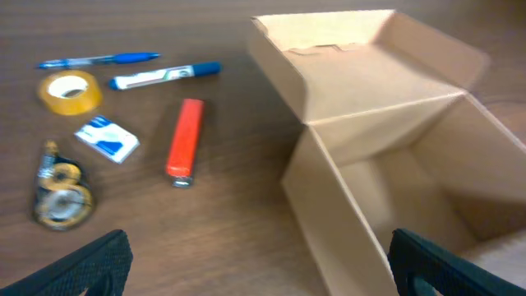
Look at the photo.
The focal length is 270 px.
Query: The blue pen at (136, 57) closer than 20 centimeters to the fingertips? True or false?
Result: false
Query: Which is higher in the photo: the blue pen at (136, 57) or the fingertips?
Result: the blue pen at (136, 57)
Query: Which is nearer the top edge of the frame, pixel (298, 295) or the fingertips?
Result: the fingertips
